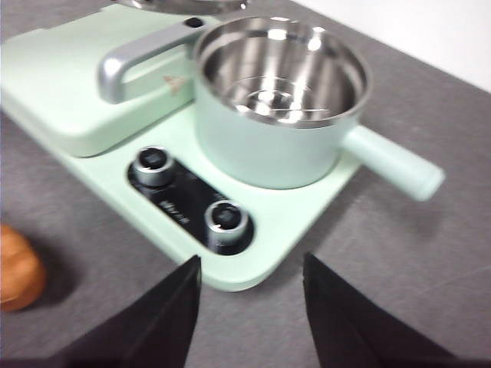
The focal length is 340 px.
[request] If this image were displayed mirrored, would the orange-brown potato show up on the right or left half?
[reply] Right
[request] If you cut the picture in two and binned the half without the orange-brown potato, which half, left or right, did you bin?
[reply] Right
